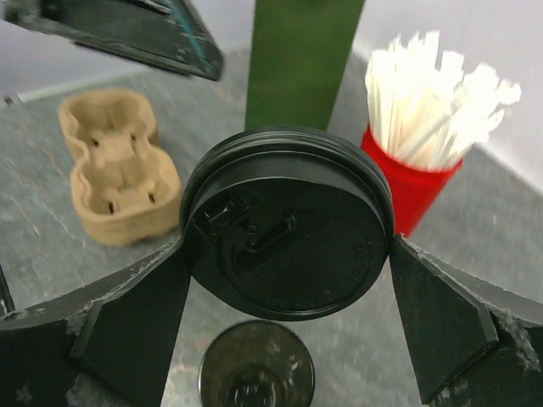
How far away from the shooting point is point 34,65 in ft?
2.06

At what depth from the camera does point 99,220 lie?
14.47 inches

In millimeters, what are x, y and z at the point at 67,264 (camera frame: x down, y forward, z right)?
(69, 422, -227)

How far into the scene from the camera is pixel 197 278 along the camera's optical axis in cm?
14.8

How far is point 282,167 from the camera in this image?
12.2 centimetres

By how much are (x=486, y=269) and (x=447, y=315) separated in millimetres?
453

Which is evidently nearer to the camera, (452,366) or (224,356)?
(452,366)

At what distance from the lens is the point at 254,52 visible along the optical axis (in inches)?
16.35

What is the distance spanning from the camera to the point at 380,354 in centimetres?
38.8

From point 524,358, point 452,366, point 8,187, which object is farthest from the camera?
point 8,187

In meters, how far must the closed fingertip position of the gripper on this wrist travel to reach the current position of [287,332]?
0.17

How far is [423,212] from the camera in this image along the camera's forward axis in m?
0.41

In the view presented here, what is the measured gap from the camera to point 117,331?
0.09 metres

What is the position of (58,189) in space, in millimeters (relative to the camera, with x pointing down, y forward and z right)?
(-18, 485, -271)

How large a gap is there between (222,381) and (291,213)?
25.1 centimetres

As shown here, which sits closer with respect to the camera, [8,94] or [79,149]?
[79,149]

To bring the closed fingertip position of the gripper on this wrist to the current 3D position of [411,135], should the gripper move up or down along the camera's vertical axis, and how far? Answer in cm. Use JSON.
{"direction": "up", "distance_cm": 8.3}

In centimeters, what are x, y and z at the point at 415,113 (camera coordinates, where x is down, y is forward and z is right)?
(-8.5, 33.5, 13.5)

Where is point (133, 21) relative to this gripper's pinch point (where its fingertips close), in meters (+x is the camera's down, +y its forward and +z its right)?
(-0.097, 0.014, -0.068)

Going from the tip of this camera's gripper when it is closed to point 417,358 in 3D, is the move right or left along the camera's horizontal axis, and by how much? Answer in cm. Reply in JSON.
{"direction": "right", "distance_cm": 3.9}

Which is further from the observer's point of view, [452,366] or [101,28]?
[101,28]

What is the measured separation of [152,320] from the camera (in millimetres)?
110

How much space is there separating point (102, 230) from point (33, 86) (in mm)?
426

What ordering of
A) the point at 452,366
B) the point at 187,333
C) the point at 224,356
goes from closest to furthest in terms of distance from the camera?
the point at 452,366, the point at 224,356, the point at 187,333

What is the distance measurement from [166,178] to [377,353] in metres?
0.30

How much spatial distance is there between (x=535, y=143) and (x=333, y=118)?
0.34m

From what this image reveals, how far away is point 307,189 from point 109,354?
0.07 m
